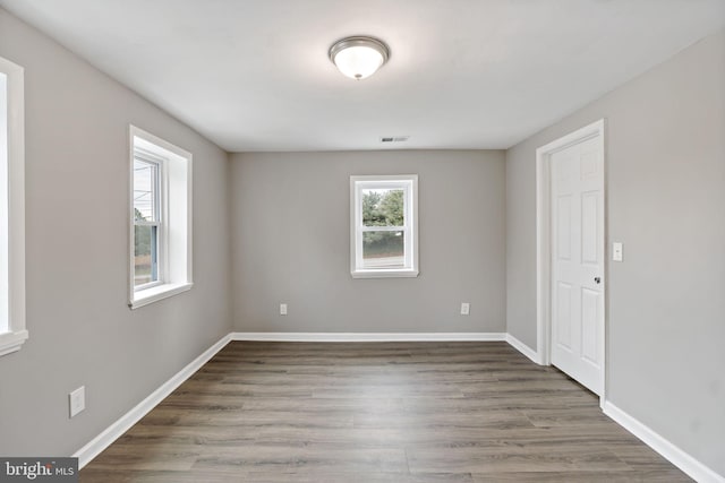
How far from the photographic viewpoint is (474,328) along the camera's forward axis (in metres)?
4.23

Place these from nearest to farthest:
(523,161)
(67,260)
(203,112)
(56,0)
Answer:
(56,0) → (67,260) → (203,112) → (523,161)

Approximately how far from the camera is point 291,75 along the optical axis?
2.19m

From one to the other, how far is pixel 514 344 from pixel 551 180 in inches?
73.5

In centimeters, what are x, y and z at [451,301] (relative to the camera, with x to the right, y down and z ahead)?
(108, 73, 423)

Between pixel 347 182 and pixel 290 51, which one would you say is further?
pixel 347 182

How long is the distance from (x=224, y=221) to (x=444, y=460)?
3.31 metres

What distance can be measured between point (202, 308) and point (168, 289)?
2.16ft

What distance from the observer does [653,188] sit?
2.12 m

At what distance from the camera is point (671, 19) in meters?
1.63

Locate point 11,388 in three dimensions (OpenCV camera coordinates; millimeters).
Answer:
(-1576, 662, 1571)

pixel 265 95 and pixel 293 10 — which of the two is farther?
pixel 265 95

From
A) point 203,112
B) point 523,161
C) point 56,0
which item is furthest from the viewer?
point 523,161

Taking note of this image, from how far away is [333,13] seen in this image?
1567mm

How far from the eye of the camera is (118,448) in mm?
2119

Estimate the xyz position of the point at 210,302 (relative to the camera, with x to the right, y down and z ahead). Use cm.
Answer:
(-161, 65, 369)

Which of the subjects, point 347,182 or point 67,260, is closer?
point 67,260

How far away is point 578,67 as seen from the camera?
2094mm

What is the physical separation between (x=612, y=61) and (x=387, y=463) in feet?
8.69

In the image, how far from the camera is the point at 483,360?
3.57m

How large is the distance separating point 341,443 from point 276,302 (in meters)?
2.33

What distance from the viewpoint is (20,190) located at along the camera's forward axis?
157cm

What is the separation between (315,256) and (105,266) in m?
2.31
